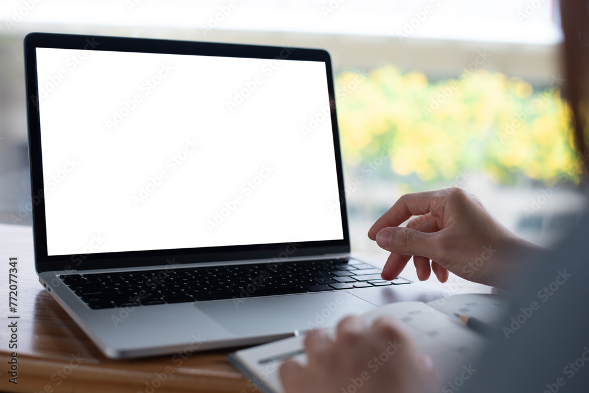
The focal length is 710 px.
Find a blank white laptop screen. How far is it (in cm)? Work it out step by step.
Position in the image: (185, 152)
Edge pixels: (41, 142), (333, 161)
Span in the image = √((333 − 41)² + (161 − 142)²) = 293 px
Physical span ≈ 26.2 cm
Depth = focal length × physical span ÷ span in the image = 710 × 26.2 ÷ 293 = 63.5 cm
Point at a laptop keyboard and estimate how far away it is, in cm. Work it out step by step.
Position in the image: (222, 282)
Edge pixels: (72, 289), (409, 282)
Span in the image = √((409 − 72)² + (289 − 282)²) = 337 px
Physical span ≈ 27.0 cm
Depth = focal length × physical span ÷ span in the image = 710 × 27.0 ÷ 337 = 56.9 cm
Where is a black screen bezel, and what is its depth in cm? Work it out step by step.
Position in the image: (184, 252)
Edge pixels: (29, 129), (342, 193)
Span in the image = √((342 − 29)² + (193 − 129)²) = 319 px
Physical span ≈ 27.8 cm
Depth = focal length × physical span ÷ span in the image = 710 × 27.8 ÷ 319 = 61.9 cm
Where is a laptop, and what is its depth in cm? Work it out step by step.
Position in the image: (192, 195)
Edge pixels: (27, 80), (424, 300)
Span in the image = √((424 − 27)² + (300 − 80)²) = 454 px
Physical span ≈ 39.5 cm
Depth = focal length × physical span ÷ span in the image = 710 × 39.5 ÷ 454 = 61.8 cm
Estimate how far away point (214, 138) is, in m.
0.65
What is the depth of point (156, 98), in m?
0.63
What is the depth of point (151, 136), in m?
0.63
